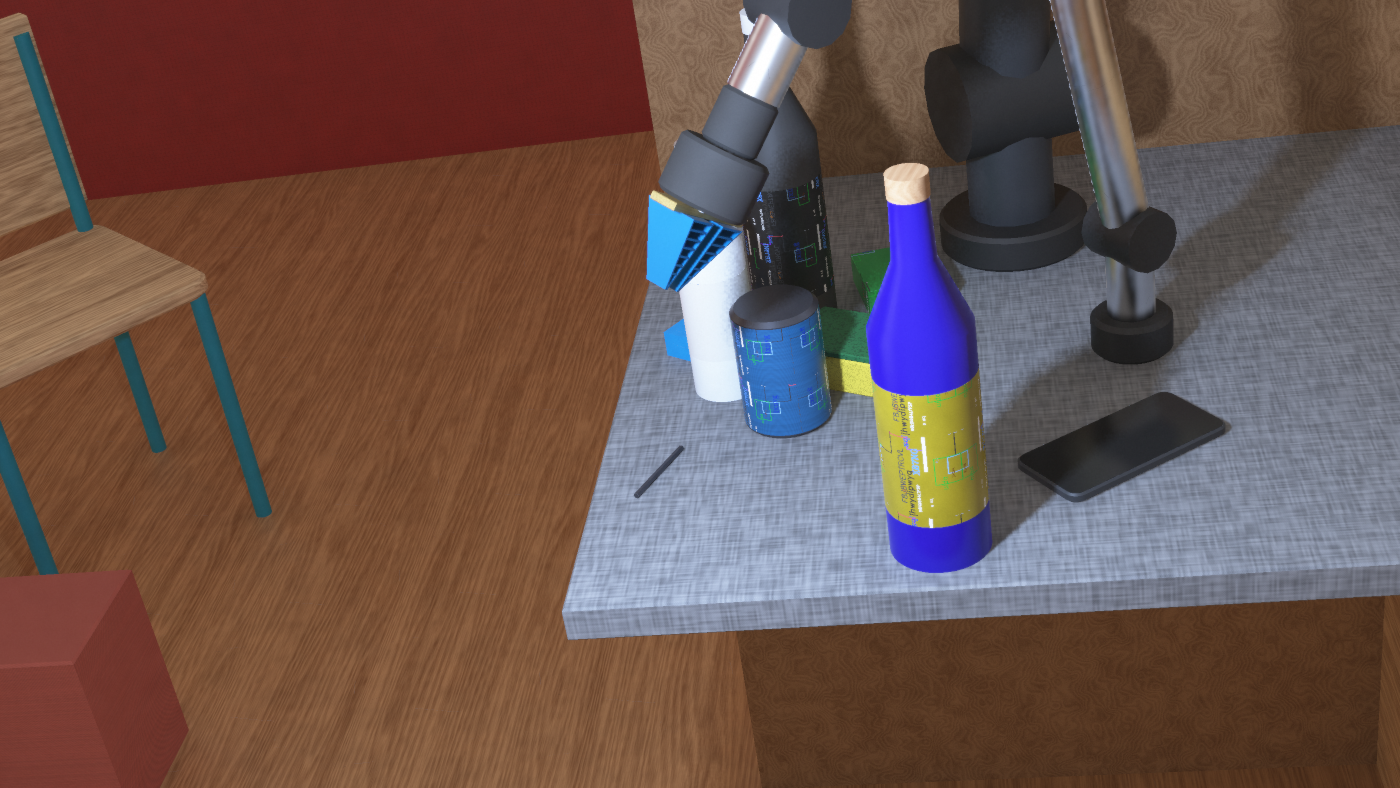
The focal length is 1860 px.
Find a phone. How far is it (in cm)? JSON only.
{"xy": [1120, 446], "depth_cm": 144.7}
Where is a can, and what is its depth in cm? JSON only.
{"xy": [781, 360], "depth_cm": 150.4}
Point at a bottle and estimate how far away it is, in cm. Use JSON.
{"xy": [927, 393], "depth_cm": 127.6}
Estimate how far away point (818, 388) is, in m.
1.532
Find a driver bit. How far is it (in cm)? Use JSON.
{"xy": [658, 471], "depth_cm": 151.9}
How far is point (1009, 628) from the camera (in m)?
2.281
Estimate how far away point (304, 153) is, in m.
4.620
